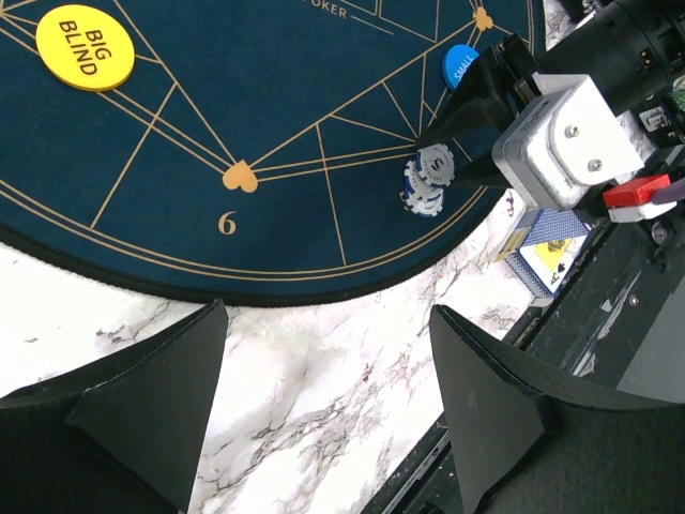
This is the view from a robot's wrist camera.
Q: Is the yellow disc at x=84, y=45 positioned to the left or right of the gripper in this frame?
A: Left.
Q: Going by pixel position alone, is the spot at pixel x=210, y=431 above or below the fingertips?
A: Below.
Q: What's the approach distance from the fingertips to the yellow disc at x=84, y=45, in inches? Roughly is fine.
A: 7 inches.
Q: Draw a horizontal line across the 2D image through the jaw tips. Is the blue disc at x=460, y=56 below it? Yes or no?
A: No.
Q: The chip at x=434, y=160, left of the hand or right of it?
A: Right.
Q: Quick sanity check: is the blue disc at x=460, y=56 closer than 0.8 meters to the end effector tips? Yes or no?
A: Yes.
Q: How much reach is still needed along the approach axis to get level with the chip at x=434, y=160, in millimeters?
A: 204 millimeters.
